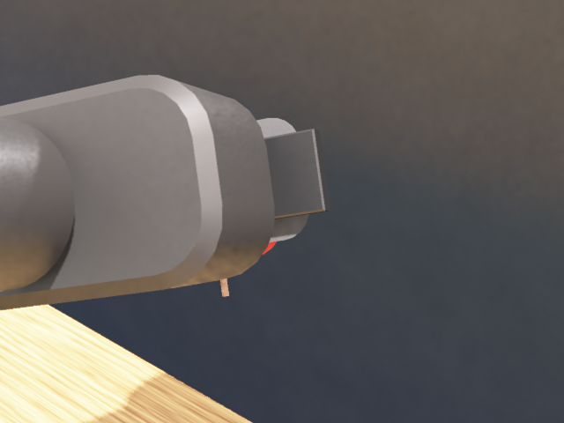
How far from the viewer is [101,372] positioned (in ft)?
1.65

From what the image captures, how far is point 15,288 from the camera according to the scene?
0.683 feet

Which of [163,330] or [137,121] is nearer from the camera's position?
[137,121]

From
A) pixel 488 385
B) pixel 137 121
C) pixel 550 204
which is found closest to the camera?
pixel 137 121

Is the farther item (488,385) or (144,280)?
(488,385)

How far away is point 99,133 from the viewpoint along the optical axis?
8.10 inches

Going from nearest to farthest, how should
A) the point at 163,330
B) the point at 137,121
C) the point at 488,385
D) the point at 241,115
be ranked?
the point at 137,121 → the point at 241,115 → the point at 488,385 → the point at 163,330

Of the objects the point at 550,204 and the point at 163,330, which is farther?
the point at 163,330

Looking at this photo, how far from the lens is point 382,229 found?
668 millimetres

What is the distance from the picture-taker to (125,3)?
2.468ft

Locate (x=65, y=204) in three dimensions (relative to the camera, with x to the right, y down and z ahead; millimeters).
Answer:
(-50, -2, 201)

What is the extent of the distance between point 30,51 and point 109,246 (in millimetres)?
719

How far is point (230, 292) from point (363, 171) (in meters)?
0.22

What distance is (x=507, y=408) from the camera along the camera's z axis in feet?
2.17

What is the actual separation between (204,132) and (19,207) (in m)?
0.04

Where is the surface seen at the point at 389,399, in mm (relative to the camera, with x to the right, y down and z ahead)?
(91, 158, 739)

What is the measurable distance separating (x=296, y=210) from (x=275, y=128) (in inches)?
0.97

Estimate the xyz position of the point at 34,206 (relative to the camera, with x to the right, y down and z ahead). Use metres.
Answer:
(-0.053, -0.001, 0.190)

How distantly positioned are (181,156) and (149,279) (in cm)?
2.9

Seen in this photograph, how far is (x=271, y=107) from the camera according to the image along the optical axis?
0.69 meters

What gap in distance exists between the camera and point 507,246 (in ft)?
1.97

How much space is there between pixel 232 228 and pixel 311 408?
635 mm

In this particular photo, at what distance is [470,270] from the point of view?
2.068ft
